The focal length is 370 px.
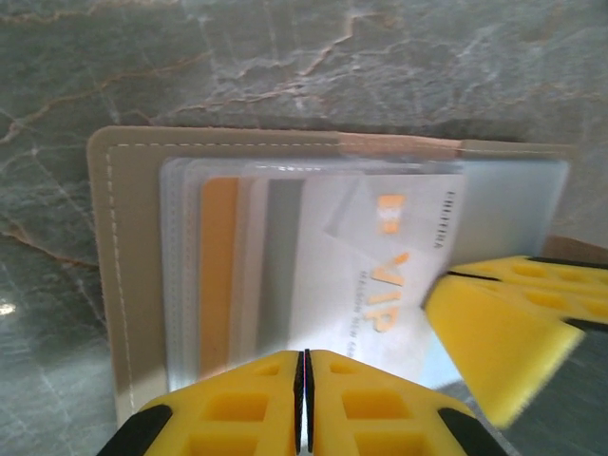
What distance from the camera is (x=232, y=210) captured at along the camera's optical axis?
8.6 cm

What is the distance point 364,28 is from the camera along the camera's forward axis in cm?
9.4

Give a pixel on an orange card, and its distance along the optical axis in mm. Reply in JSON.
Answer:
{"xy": [218, 275], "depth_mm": 91}

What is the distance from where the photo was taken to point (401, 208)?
10.4 cm

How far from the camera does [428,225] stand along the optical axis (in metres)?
0.111

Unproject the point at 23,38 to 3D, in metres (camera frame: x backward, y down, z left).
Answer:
(-0.066, -0.034, 0.049)

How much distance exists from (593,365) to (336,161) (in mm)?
77

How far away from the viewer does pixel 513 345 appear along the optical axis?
0.312 feet

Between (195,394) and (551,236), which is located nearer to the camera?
(195,394)

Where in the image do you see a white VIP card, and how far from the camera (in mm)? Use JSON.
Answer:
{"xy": [380, 285], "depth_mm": 111}

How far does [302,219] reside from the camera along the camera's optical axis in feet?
0.303

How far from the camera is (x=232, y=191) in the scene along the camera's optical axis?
8.4 centimetres

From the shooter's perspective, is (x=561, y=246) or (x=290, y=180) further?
(x=561, y=246)

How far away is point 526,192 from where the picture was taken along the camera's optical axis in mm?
134

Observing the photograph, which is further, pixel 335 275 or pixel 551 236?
pixel 551 236

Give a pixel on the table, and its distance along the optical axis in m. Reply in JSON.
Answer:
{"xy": [285, 66], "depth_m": 0.089}

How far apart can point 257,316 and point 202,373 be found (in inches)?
0.87

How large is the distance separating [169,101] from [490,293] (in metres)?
0.096

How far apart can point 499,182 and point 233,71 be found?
9.3cm

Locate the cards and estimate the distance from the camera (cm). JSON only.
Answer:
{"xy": [285, 275], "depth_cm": 9.6}

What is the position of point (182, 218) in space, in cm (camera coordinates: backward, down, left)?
(-8.4, -0.2, 2.6)
